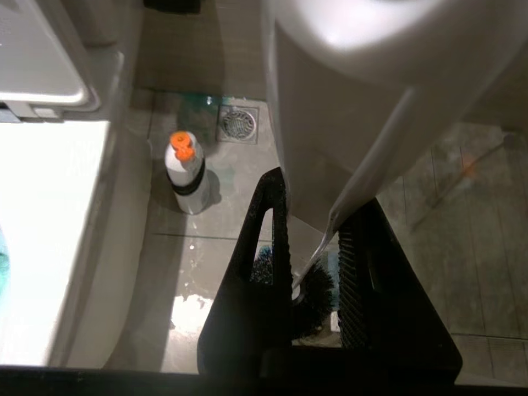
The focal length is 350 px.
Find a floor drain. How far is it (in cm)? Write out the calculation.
Pixel: (237, 117)
Endpoints: (218, 123), (256, 126)
Size in the image = √((256 - 218)² + (126 - 123)²) = 38 px
Real size ≈ 9.4 cm
Distance = focal length × real size / size in the image = 350 × 9.4 / 38 = 86.6 cm
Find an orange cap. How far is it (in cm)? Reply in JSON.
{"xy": [180, 141], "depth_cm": 55.5}
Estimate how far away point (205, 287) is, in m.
0.741
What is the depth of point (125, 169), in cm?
62.3
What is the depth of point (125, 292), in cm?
67.2
